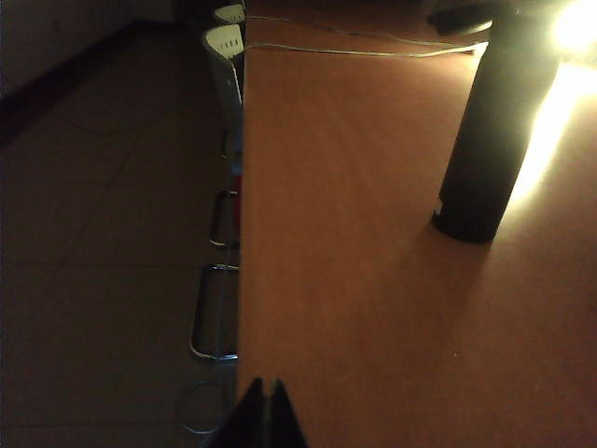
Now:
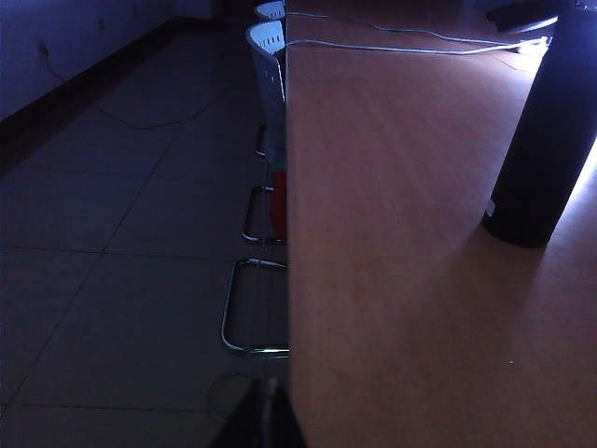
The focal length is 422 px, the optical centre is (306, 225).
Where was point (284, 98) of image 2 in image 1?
[242, 102]
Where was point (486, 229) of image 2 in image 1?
[435, 227]
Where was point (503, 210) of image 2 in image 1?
[450, 208]
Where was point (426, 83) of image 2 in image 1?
[383, 85]
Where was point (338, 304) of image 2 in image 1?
[288, 307]
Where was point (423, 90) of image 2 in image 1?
[380, 92]
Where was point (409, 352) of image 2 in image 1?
[356, 350]
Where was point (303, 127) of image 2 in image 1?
[260, 130]
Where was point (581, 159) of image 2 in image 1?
[521, 156]
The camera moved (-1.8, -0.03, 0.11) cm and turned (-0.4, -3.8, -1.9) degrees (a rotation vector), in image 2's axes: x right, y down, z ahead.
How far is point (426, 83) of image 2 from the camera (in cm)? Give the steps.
In image 1: (383, 85)
Lens distortion: small
Corrected for the turn = (383, 85) rotated by (0.4, 3.8, 1.9) degrees = (417, 83)
Disparity in x = 417 - 426 = -9 px, too small to triangulate
Depth ≈ 92.3 cm
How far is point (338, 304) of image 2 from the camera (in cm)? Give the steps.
In image 1: (288, 307)
Lens distortion: small
Corrected for the turn = (288, 307) rotated by (0.4, 3.8, 1.9) degrees = (313, 304)
Disparity in x = 313 - 338 = -25 px
Pixels from centre = 313 - 306 = 7 px
Depth = (focal length · move right - pixels from centre · move ahead) / disparity = (422 · (-1.8) - 7 · 0.11) / (-25) = (-759.6 - 0.77) / (-25) = -760.37 / (-25) = 30.4 cm
